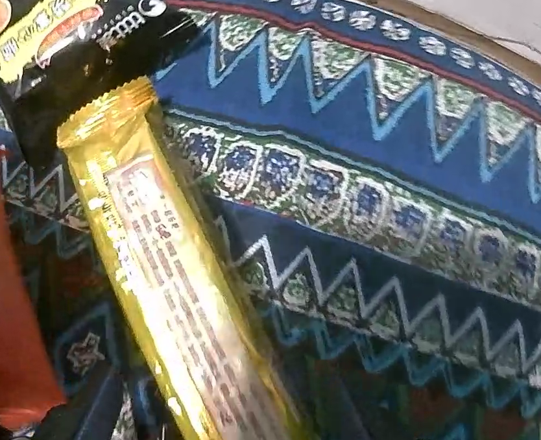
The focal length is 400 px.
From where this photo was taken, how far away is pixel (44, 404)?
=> Roughly 3.6 inches.
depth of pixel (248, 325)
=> Roughly 4.2 inches.
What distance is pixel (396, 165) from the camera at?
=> Roughly 5.8 inches.
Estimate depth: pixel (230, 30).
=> Roughly 6.0 inches.
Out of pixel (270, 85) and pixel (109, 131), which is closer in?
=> Pixel (109, 131).
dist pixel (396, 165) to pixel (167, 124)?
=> Roughly 3.6 inches.
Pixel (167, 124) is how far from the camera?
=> Roughly 6.1 inches.
